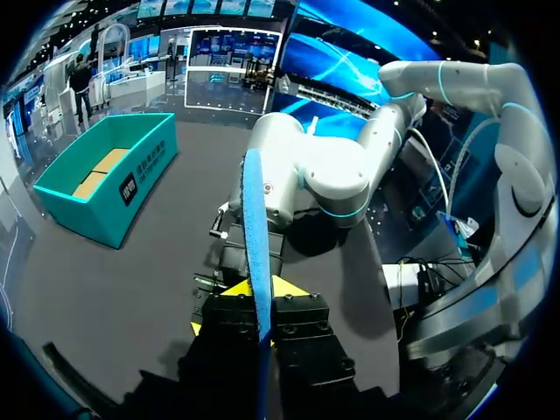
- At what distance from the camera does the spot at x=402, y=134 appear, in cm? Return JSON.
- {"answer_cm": 31.5}
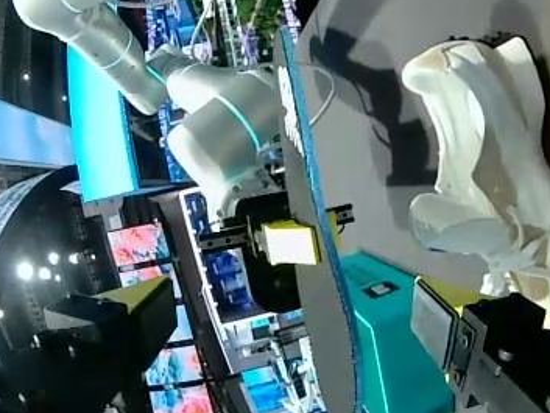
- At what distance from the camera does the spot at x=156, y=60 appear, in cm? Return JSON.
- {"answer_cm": 65.3}
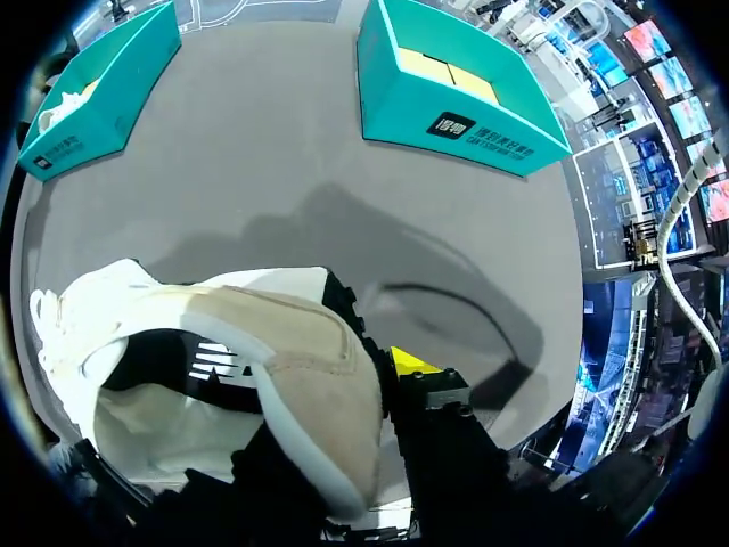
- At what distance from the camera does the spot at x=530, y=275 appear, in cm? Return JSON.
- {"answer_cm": 39.5}
